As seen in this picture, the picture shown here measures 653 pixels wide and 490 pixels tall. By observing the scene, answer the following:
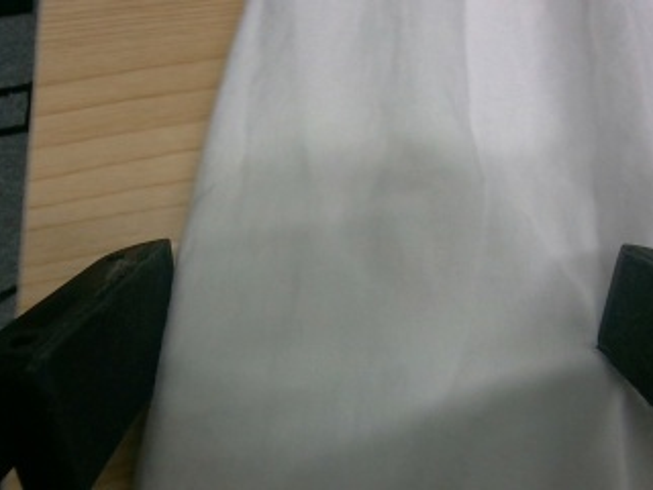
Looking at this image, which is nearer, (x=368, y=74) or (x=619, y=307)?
(x=619, y=307)

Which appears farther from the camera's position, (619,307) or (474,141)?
(474,141)

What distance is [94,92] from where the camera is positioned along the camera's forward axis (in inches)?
5.77

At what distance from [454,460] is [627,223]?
0.083 m

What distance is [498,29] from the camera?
14.7 centimetres

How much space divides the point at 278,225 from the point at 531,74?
97 millimetres

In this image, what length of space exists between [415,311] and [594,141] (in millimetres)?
79

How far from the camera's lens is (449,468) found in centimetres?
10.6

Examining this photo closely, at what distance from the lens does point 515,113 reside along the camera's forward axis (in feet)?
0.447

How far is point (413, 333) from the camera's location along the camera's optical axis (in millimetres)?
115

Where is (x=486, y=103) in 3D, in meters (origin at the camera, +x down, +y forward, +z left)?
(-0.045, 0.138, -0.051)

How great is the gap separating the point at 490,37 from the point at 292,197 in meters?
0.088

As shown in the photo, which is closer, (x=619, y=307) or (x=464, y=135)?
(x=619, y=307)

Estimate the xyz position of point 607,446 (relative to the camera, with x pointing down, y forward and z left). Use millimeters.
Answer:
(48, 101, -67)

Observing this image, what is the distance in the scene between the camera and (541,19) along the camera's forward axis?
148mm

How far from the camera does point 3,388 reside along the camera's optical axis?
5.8cm

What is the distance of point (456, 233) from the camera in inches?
4.81

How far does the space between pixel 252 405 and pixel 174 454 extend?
0.066 ft

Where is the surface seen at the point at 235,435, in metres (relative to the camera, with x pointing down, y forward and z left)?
(0.046, 0.109, 0.022)

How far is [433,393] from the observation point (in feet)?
0.353

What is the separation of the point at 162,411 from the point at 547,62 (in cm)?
15.2
